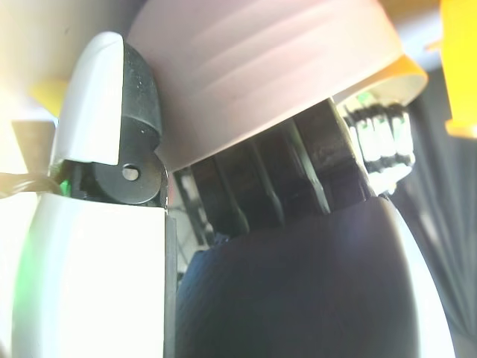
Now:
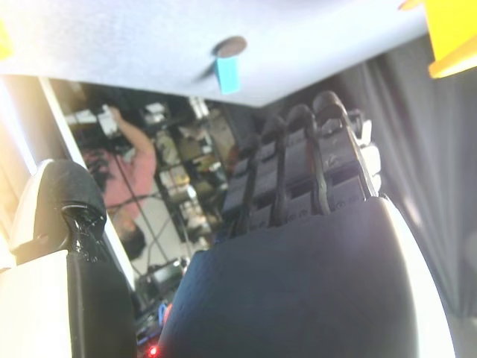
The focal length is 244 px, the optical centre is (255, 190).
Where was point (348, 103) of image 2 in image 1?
hidden
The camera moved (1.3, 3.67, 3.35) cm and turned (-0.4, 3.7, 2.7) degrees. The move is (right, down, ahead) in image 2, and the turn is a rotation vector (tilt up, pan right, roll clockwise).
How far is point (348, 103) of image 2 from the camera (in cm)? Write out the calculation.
Same point in image 1: hidden, so can't triangulate
Depth ≈ 78.3 cm
